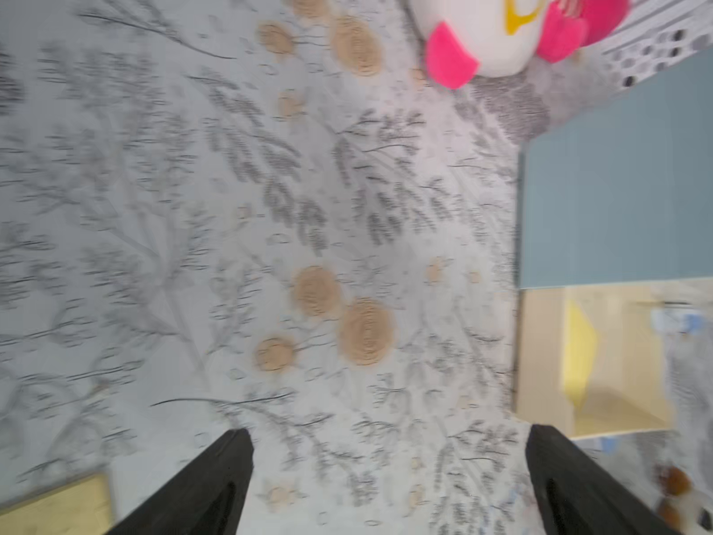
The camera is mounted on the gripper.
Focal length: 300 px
Q: How far from the camera would you say the surface at (274, 515) is in cm? Answer in a sentence.
A: I'd estimate 15.9 cm.
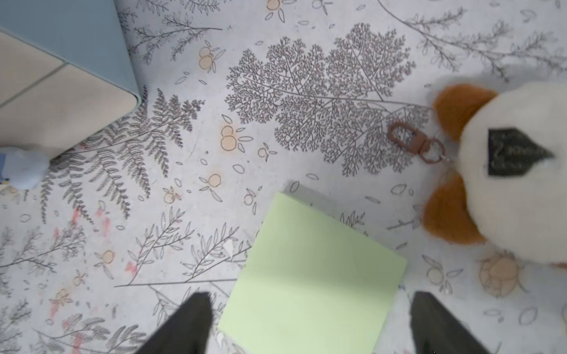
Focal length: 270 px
Q: How far from the camera would you say the surface at (76, 231) is in cm? Answer in a sentence.
A: I'd estimate 21.2 cm.
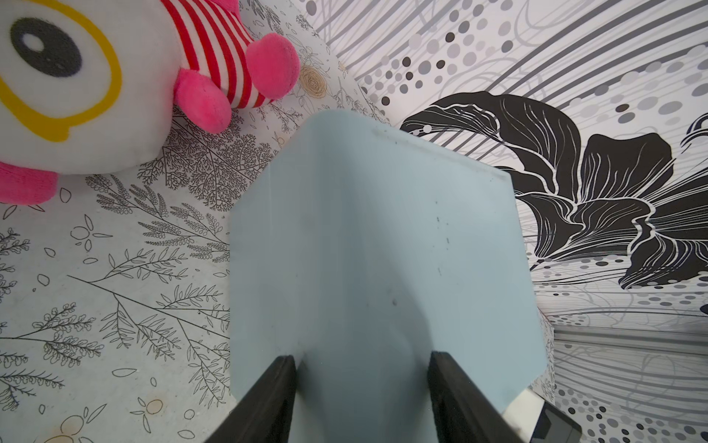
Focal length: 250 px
Q: How far from the camera would you say the surface at (344, 43) is in cm? Answer in a sentence.
A: I'd estimate 32.4 cm.
